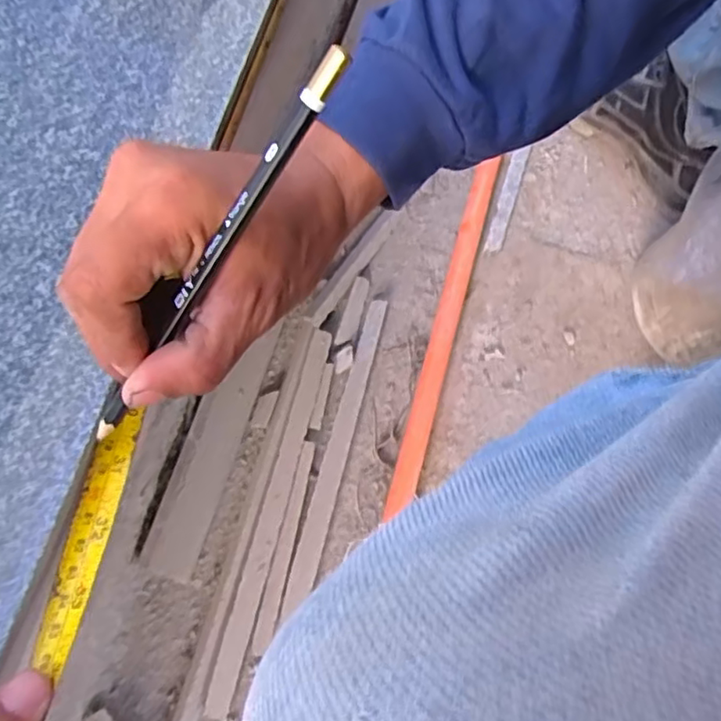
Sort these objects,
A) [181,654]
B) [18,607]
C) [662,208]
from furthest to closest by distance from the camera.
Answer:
[662,208]
[181,654]
[18,607]

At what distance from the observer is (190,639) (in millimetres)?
462

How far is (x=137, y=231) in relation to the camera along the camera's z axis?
0.193m

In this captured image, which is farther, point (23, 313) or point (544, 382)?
point (544, 382)

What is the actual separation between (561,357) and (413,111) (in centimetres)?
36.6

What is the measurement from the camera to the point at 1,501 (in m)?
0.235

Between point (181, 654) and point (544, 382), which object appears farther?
point (544, 382)

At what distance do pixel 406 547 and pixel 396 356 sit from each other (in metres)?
0.445

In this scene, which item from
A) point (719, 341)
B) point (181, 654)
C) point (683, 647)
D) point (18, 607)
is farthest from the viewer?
point (719, 341)

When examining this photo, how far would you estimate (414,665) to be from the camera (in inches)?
3.29

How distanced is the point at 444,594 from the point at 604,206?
23.65 inches

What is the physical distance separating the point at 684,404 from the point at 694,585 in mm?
46

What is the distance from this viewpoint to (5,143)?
0.287 meters

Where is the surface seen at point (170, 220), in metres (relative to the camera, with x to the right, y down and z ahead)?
(-0.060, -0.044, 0.196)

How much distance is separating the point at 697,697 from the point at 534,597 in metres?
0.022

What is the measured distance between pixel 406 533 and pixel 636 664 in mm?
42

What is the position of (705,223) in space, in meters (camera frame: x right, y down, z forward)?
(0.229, -0.091, 0.411)

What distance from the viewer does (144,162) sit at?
204mm

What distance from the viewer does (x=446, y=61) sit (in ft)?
0.810

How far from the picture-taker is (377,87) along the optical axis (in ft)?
0.812

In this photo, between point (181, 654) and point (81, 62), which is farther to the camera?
point (181, 654)

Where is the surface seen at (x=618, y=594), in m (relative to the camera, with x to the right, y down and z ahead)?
(0.036, 0.033, 0.087)

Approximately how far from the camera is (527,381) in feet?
1.810
